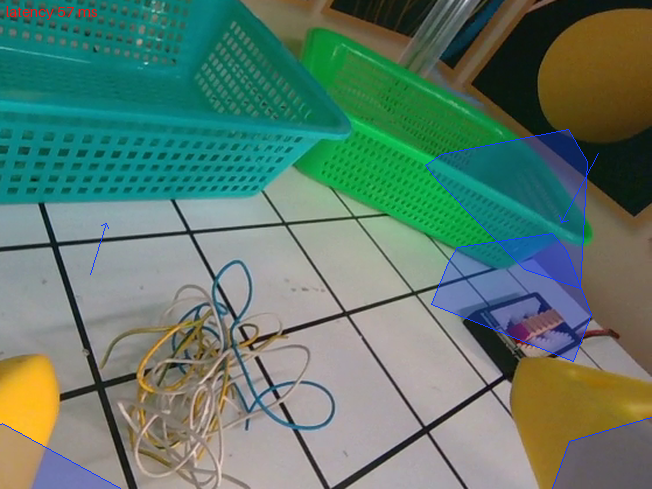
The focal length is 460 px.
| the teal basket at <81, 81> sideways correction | left: 18.8 centimeters |
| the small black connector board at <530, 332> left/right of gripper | right |
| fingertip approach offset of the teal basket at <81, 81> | 37.2 centimeters |
